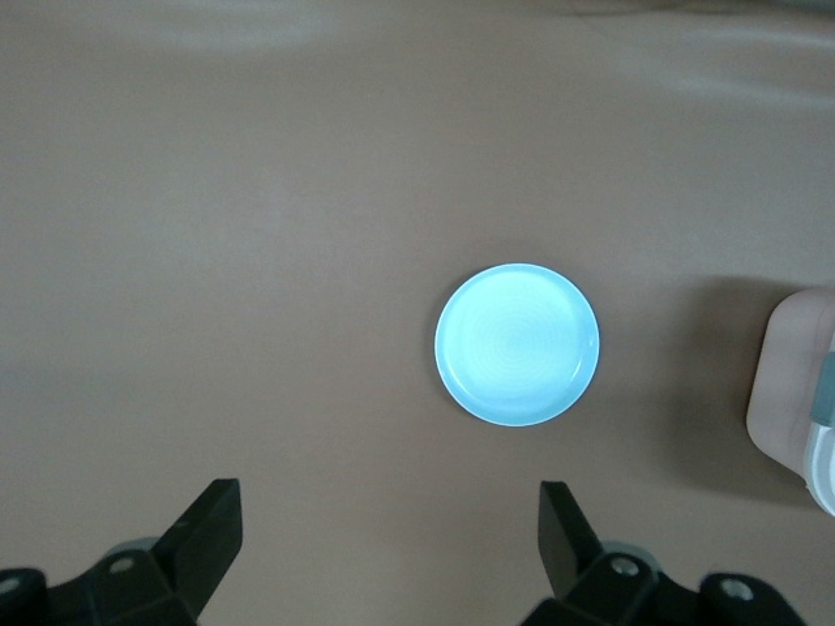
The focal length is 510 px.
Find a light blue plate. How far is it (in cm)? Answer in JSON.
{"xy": [517, 338], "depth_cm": 58.6}
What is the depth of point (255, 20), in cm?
57.0
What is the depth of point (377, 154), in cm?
57.8
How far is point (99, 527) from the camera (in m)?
0.615
